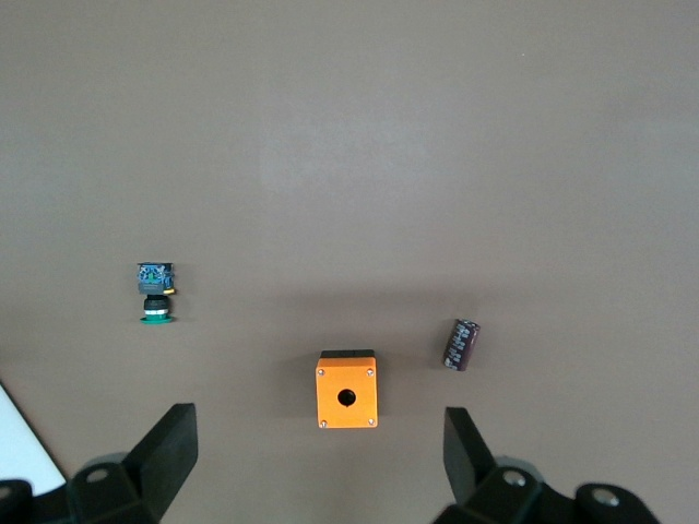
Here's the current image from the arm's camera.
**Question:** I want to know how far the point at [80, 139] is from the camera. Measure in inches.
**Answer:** 21.2 in

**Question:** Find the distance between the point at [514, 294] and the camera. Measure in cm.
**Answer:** 54.9 cm

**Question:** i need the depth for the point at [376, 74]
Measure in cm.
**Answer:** 52.0 cm

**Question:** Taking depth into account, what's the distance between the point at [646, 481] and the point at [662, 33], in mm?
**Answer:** 584 mm

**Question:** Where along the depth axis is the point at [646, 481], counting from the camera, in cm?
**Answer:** 57.7 cm

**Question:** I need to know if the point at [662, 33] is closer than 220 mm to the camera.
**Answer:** nope

